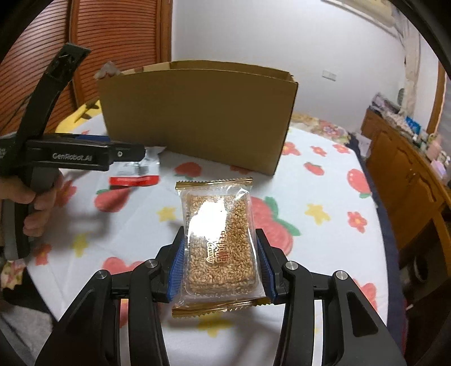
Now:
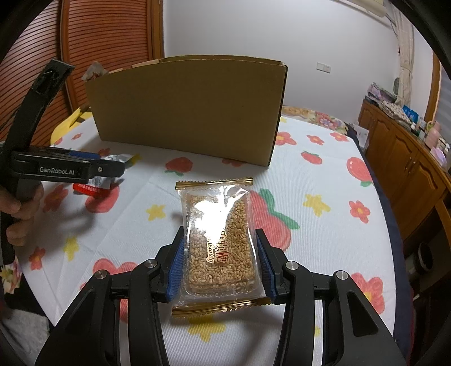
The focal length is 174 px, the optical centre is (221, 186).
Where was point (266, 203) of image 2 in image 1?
[271, 210]
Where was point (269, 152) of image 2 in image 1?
[275, 162]
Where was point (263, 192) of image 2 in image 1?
[268, 199]
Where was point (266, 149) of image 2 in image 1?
[272, 159]
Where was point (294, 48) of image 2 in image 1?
[301, 55]
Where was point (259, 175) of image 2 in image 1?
[265, 183]
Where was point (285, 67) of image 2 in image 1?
[296, 83]
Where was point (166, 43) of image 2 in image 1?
[174, 43]
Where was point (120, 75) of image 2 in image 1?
[135, 77]
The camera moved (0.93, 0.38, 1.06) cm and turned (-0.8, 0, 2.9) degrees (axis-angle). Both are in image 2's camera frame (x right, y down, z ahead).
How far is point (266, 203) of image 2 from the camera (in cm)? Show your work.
In image 1: (271, 210)
Lens distortion: small
Without the rotation = (271, 210) rotated by (0.8, 0, -2.9) degrees = (272, 205)
Disparity in x = 272 - 266 = 6 px, too small to triangulate
Depth: about 16.6 cm
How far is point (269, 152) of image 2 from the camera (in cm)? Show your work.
In image 1: (275, 162)
Lens distortion: small
Without the rotation = (275, 162) rotated by (0.8, 0, -2.9) degrees = (274, 157)
Disparity in x = 274 - 269 = 5 px, too small to triangulate
Depth: about 19.2 cm
